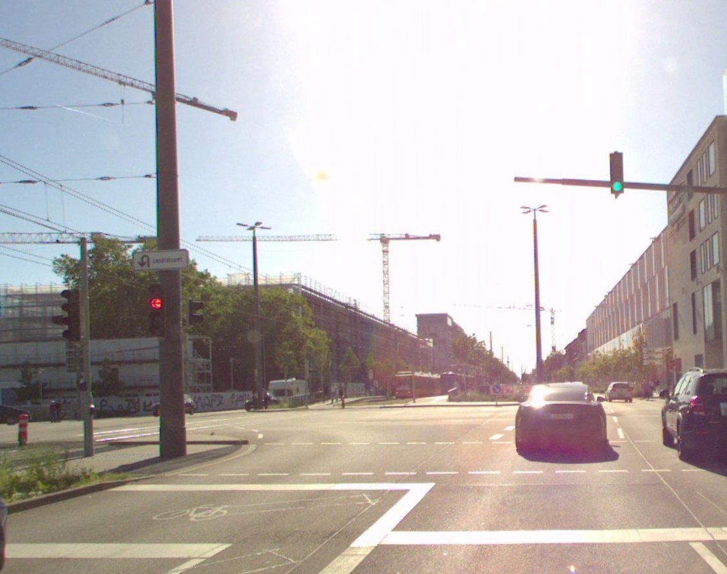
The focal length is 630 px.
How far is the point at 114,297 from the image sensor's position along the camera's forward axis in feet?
291

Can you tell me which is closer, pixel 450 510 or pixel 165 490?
pixel 450 510

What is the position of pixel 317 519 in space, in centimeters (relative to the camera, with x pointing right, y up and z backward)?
(-49, -259, -723)

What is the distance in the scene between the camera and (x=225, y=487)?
1004 cm

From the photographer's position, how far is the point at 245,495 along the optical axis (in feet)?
30.0

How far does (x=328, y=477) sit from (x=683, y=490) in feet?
18.2

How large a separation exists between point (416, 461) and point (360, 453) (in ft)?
6.76

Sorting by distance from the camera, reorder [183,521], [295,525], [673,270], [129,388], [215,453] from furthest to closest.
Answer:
1. [129,388]
2. [673,270]
3. [215,453]
4. [183,521]
5. [295,525]

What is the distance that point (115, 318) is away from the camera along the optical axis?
8972 cm

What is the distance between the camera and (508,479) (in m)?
9.10

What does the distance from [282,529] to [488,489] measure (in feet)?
9.89

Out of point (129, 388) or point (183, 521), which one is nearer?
point (183, 521)

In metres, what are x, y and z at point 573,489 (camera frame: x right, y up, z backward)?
(2.85, -2.73, -8.08)

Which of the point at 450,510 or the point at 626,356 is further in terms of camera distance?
the point at 626,356

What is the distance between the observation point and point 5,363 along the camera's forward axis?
83819mm

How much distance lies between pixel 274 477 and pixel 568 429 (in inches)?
219

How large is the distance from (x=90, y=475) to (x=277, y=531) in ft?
17.2

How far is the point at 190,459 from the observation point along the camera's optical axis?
1382cm

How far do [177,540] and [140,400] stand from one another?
2895 inches

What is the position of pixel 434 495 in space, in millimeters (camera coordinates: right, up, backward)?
(955, -2774, -8358)

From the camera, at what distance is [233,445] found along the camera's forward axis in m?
16.3

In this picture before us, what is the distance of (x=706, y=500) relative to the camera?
673cm

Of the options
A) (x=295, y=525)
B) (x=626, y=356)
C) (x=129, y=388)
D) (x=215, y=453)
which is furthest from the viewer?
(x=129, y=388)
